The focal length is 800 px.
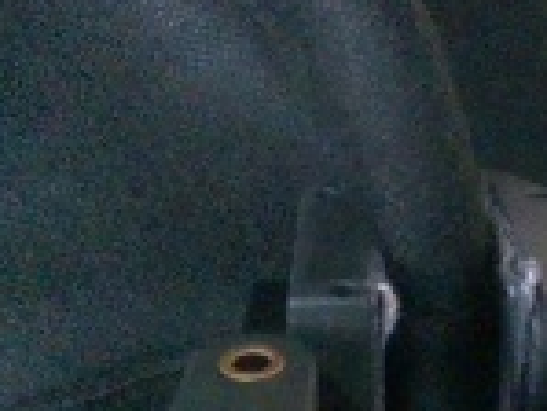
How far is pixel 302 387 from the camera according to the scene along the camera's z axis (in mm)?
72

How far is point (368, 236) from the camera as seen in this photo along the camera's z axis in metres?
0.093

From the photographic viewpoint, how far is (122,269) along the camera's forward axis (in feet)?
0.510

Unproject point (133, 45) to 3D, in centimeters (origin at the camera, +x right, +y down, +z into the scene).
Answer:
(-2.5, -2.9, 14.9)

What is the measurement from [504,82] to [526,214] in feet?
0.177

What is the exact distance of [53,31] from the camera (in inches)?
5.95

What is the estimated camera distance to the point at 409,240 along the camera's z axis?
90 millimetres

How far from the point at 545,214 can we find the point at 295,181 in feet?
0.196

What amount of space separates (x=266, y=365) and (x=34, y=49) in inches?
3.84

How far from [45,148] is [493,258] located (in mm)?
94

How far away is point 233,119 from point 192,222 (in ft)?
0.070

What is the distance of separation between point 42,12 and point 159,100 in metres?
0.027

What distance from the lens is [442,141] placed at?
8.9 centimetres

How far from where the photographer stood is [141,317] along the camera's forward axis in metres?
0.156

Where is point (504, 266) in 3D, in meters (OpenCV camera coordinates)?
(0.026, 0.007, 0.089)

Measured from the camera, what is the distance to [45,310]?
156 millimetres

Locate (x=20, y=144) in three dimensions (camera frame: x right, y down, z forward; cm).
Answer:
(-4.7, -1.1, 15.5)

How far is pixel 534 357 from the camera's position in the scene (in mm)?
78
